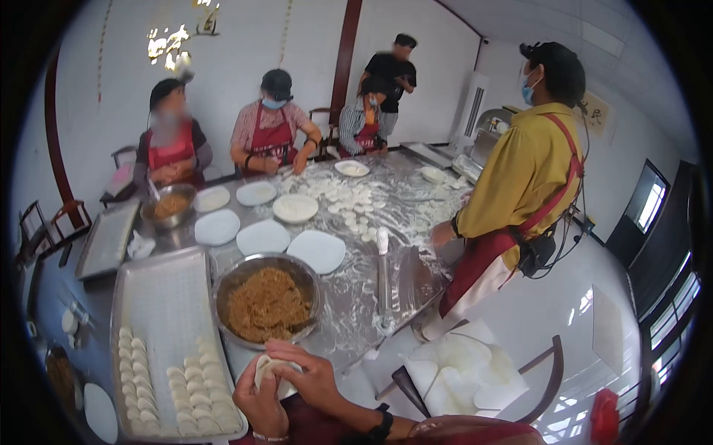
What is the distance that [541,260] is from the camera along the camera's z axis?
53.0 centimetres

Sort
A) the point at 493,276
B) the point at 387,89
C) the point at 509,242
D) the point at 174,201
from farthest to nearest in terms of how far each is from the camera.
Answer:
the point at 387,89, the point at 174,201, the point at 493,276, the point at 509,242

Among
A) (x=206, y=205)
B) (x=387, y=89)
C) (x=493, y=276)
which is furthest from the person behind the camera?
(x=387, y=89)

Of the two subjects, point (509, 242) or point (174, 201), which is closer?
point (509, 242)

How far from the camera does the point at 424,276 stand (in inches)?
29.29

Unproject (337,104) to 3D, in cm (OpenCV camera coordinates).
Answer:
(-23.6, -129.0, 230.8)

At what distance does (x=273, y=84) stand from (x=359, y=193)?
0.749 m

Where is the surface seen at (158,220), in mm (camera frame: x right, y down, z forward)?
(-810, 0, 662)

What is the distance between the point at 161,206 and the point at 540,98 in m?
1.339

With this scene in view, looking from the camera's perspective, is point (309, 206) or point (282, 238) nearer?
point (282, 238)

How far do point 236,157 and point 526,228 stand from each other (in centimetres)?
131.7

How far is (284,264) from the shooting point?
613mm

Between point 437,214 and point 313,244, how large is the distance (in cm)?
61.1

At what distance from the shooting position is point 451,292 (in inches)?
29.33

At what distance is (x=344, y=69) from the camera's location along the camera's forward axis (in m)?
2.158

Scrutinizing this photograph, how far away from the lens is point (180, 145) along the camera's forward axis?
885 millimetres

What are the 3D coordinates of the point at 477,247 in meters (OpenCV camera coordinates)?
(0.363, 0.082, 0.627)

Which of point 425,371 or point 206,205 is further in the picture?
point 206,205

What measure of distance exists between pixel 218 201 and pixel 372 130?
1241 millimetres

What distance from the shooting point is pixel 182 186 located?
2.449 feet

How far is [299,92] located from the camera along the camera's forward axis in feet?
6.434

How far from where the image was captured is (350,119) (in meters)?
1.550

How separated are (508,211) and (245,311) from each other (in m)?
0.679
